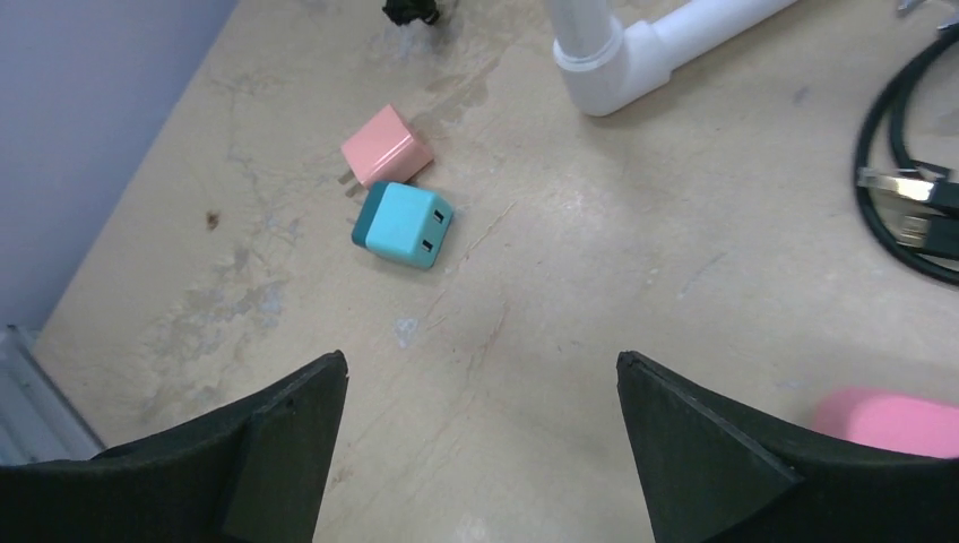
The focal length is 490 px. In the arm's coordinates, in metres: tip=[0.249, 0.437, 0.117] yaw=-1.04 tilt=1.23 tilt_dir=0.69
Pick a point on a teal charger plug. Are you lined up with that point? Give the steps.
Teal charger plug: at (404, 220)
Where the gripper would land if lowered straight down: (568, 405)
Offset right in the image ≈ -0.075 m
Offset up in the image ≈ 0.099 m
Image right, in the arm's axes = (cos(yaw), sin(yaw)) = (cos(-1.04), sin(-1.04)) = (0.506, -0.862)
Image up, in the arm's axes = (-sin(yaw), cos(yaw)) = (0.862, 0.506)
Move = offset right × image right + offset up × image up = -0.075 × (0.506, -0.862) + 0.099 × (0.862, 0.506) = (0.047, 0.115) m
New position = tip + move = (0.249, 0.437) + (0.047, 0.115) = (0.296, 0.552) m
Distance to move = √(0.047² + 0.115²) = 0.124 m
Lined up (within 0.02 m)? 0.124 ≥ 0.02, so no
